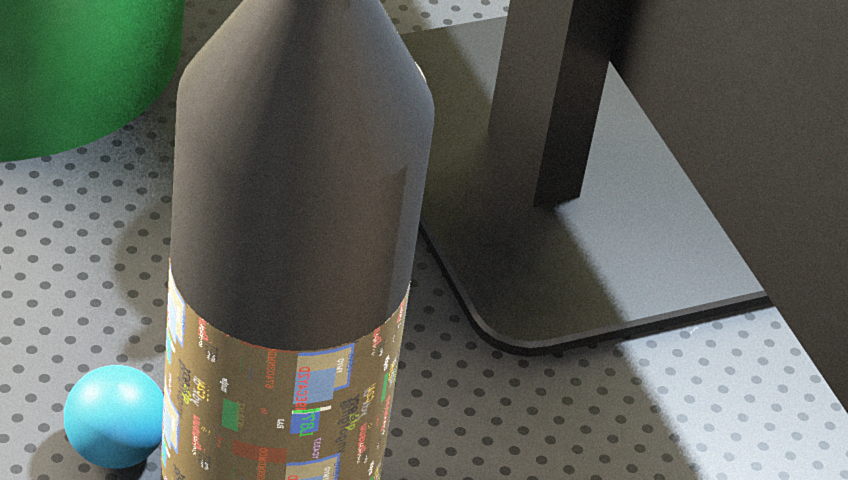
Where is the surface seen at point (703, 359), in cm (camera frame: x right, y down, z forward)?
(12.7, 5.4, 102.3)

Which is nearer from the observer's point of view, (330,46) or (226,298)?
(330,46)

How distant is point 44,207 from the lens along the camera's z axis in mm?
1046

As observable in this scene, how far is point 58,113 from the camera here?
3.459 ft

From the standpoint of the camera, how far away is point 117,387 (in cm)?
91.7

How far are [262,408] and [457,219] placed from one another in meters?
0.27

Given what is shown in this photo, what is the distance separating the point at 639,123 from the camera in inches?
44.07

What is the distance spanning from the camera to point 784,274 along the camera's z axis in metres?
0.91

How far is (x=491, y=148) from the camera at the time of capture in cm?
109.4

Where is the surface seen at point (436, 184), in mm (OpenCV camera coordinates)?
(6, -26, 1072)

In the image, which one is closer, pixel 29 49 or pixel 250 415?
pixel 250 415

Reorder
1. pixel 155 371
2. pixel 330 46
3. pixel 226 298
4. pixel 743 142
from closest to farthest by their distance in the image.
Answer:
pixel 330 46
pixel 226 298
pixel 743 142
pixel 155 371

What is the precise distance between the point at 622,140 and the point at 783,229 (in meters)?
0.22

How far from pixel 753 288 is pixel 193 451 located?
0.32 meters

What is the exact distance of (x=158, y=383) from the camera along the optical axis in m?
0.98

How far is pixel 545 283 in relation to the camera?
1033 millimetres

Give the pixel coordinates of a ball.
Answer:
[114, 416]

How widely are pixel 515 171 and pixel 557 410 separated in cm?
14.0
